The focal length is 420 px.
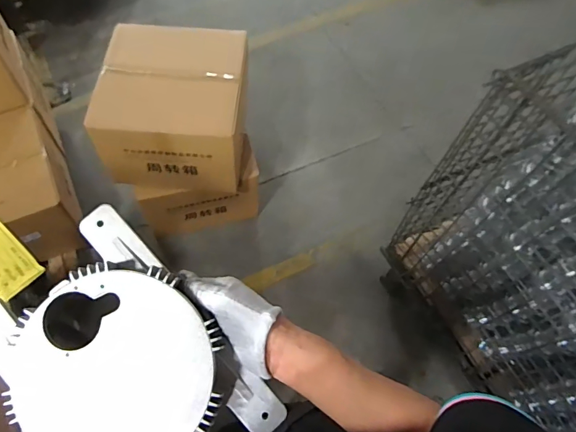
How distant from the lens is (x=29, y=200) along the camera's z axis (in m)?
1.17

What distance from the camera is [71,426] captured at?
1.064 feet

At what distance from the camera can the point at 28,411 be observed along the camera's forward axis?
32.2cm

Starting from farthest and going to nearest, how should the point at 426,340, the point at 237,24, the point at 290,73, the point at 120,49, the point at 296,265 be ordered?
the point at 237,24 → the point at 290,73 → the point at 296,265 → the point at 426,340 → the point at 120,49

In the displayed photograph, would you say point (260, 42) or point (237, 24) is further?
point (237, 24)

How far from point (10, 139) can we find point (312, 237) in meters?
1.08

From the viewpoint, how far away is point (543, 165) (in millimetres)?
919

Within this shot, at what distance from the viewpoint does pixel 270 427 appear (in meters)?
0.37

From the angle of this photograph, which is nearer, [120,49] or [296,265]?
[120,49]

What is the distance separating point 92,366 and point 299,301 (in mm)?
1223

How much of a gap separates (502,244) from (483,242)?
0.06 meters

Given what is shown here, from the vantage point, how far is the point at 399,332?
145.4 centimetres

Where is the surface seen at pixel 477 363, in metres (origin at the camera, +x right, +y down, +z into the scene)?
(0.568, 0.452, 1.288)

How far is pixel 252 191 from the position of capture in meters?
1.51

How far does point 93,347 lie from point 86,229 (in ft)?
0.39

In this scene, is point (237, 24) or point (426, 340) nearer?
point (426, 340)

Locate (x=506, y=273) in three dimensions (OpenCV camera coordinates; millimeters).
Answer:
(545, 149, 1098)

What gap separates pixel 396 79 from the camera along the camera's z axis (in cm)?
216.0

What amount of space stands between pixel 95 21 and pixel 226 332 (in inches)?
95.48

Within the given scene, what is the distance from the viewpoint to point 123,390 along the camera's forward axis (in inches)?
13.25

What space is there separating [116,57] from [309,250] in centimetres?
91.6

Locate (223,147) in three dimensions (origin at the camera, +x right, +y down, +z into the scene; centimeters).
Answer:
(-18.7, -18.9, 117.6)

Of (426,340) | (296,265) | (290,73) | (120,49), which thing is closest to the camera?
(120,49)
